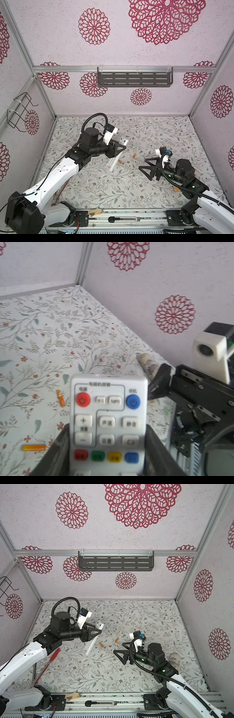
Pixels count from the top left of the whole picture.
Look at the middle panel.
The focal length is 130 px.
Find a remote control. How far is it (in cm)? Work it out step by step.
Position in the image: (108, 410)
Opposite edges: (69, 425), (145, 426)
Size in the image = √((145 − 69)² + (426 − 425)²) = 76 px
True size ≈ 4.7 cm
Depth = focal length × true size / size in the image = 130 × 4.7 / 76 = 8.0 cm
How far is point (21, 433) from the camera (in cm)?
27.9
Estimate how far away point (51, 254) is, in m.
0.557
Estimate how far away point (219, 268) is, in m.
0.473
